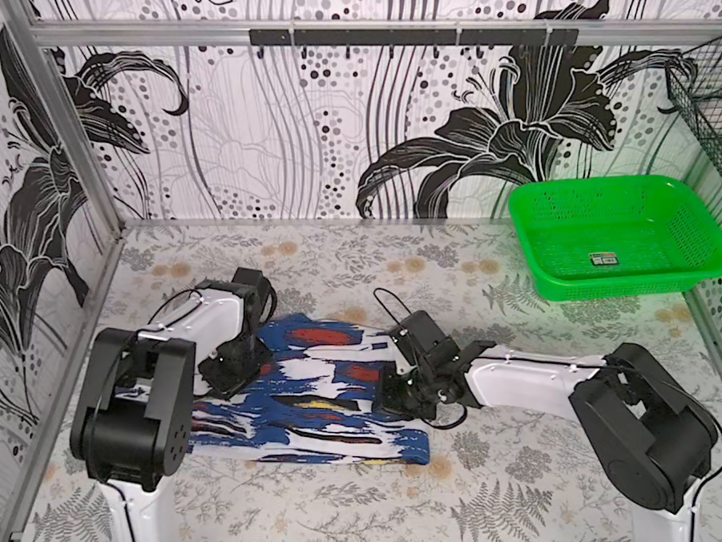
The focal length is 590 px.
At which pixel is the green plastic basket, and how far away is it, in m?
(576, 244), 1.185 m
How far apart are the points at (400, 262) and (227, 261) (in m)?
0.346
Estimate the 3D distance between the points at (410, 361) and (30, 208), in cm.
68.5
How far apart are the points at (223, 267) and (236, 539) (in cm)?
52.0
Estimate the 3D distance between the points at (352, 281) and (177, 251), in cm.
36.8
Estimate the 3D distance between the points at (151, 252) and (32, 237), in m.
0.244
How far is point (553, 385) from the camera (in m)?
0.587
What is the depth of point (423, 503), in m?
0.870
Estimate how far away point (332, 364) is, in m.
0.979
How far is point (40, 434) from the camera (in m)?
0.998
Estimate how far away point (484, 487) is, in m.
0.883
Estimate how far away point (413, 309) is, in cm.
109.9
